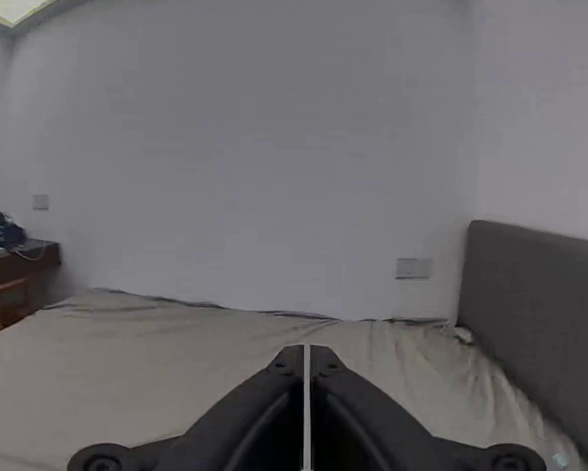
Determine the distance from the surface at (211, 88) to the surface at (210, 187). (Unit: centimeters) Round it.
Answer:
47 cm
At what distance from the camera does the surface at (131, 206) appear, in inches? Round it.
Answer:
53 in
